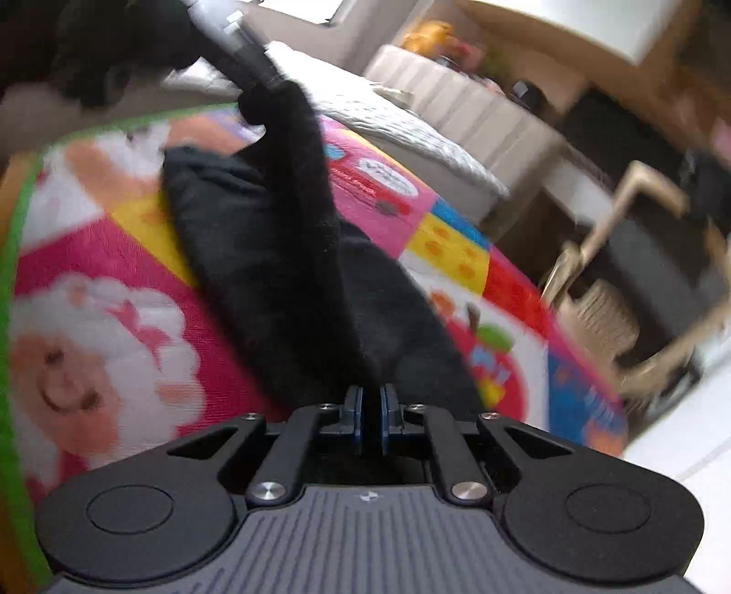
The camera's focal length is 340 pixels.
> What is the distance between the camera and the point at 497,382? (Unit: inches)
From the viewpoint of this photo, the point at 497,382 is 10.7 in away.
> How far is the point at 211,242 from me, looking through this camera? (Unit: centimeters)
The point at 211,242 has a depth from the camera of 20.4 cm.
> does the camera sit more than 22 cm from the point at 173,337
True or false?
false
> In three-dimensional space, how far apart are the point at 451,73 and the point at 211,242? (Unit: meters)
The actual distance between the point at 451,73 and the point at 211,242 is close to 1.669 m.
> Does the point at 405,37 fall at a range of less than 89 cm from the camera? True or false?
false
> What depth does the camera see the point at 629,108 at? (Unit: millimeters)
In camera coordinates, the point at 629,108 has a depth of 1050 mm.
